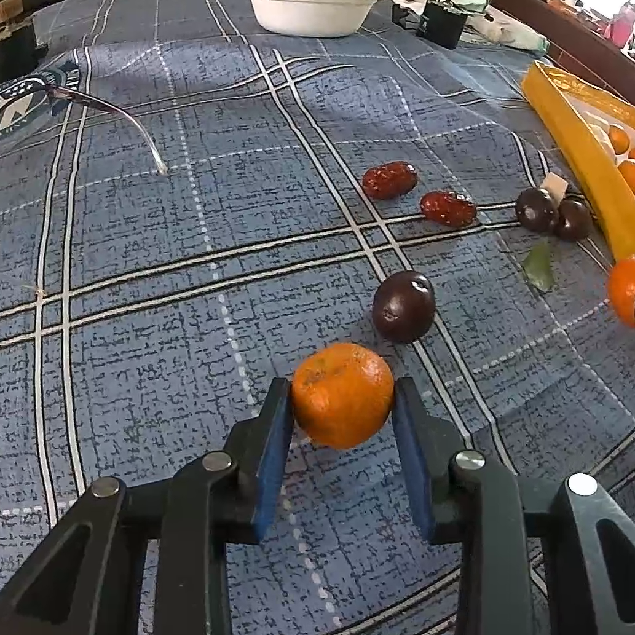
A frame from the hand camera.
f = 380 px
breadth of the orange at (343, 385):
3.2 cm
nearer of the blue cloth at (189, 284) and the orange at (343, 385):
the orange
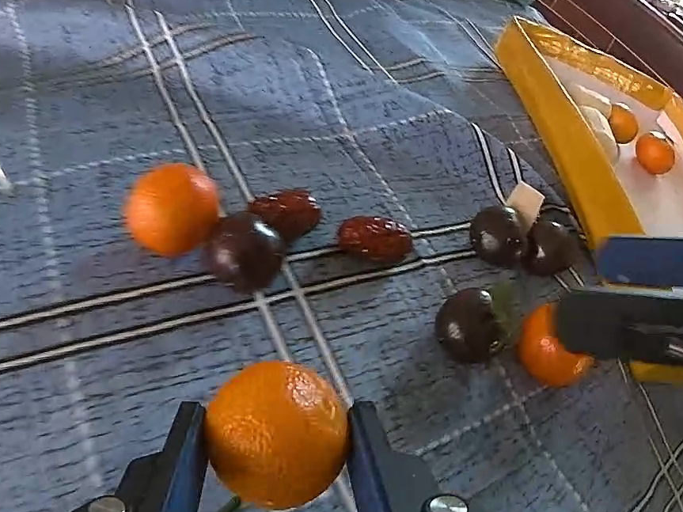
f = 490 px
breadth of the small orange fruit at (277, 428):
3.4 cm
